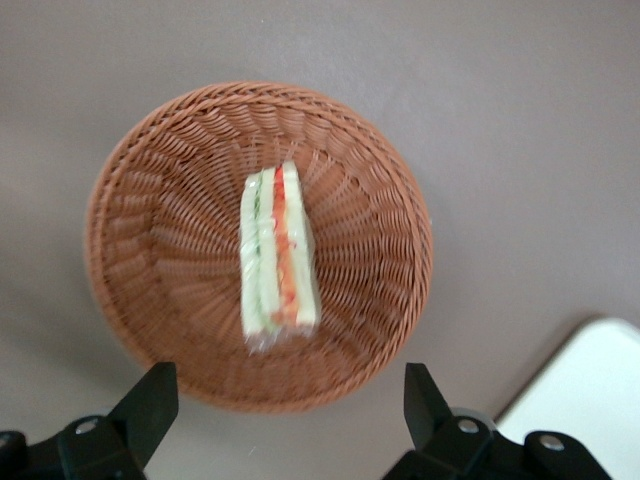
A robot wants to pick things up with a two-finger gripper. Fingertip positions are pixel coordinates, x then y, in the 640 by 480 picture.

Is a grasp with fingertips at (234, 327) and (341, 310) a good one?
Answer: Yes

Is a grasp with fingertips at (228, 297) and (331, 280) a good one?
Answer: Yes

